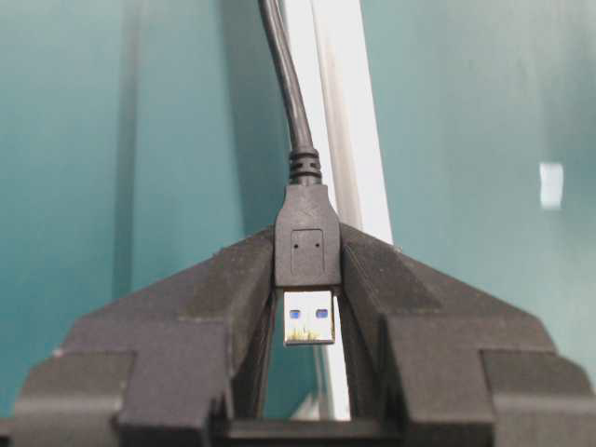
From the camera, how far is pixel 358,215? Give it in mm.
about 210 mm

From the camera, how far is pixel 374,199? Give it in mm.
about 212 mm

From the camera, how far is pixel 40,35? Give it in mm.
about 231 mm

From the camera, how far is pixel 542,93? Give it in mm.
about 253 mm

